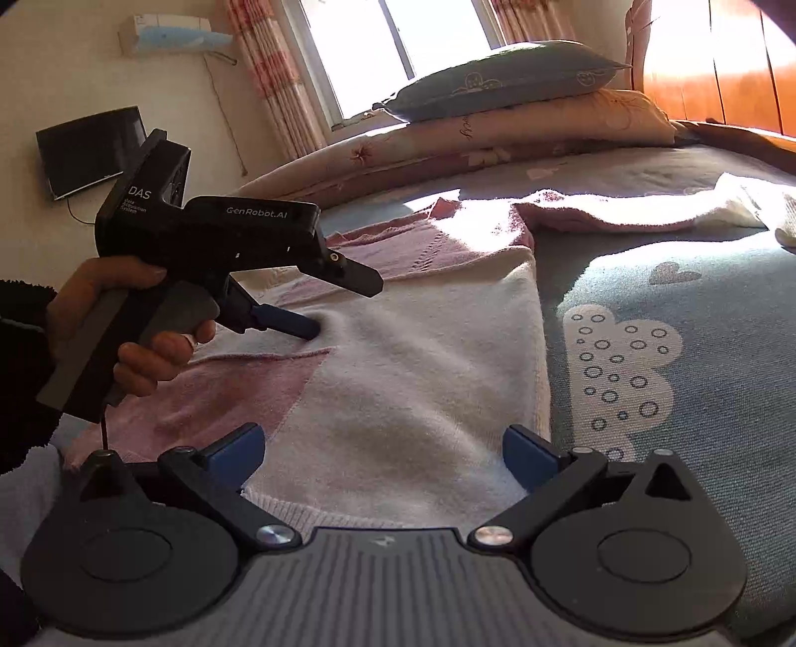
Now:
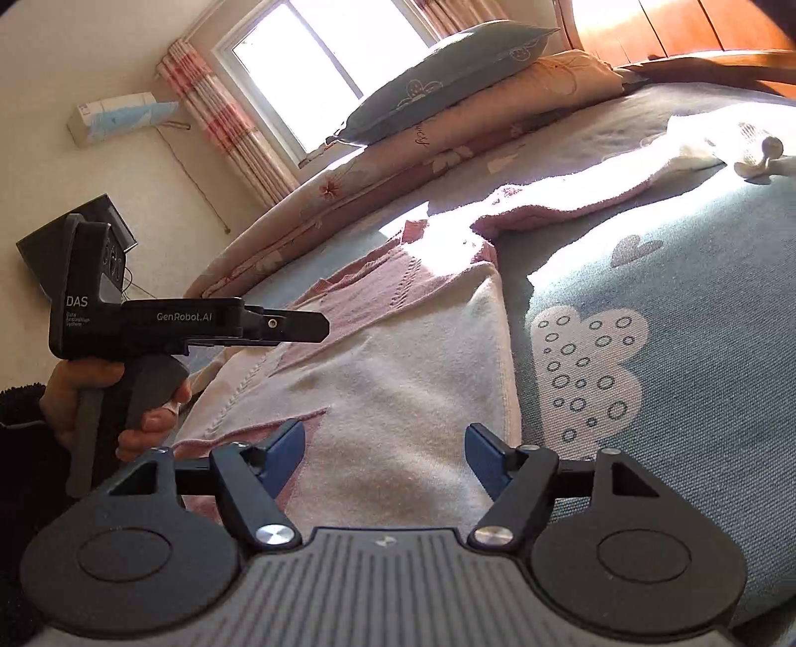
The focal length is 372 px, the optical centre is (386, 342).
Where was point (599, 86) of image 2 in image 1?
[651, 132]
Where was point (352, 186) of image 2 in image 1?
[384, 157]
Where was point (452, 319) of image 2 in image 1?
[482, 292]
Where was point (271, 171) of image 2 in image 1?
[303, 126]
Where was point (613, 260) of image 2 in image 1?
[652, 278]
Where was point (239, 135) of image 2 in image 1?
[282, 83]
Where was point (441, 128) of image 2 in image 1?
[487, 125]
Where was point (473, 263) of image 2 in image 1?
[511, 245]
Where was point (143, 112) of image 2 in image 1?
[196, 36]
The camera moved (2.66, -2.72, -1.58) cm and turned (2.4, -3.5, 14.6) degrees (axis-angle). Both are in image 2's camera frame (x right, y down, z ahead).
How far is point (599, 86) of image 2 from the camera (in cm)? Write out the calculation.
Match in image 1: (651, 132)
Lens distortion: too large to triangulate
Estimated depth: about 66.4 cm
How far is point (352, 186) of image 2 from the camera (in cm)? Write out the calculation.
Match in image 1: (384, 157)
Lens distortion: too large to triangulate
Estimated depth: about 106.1 cm
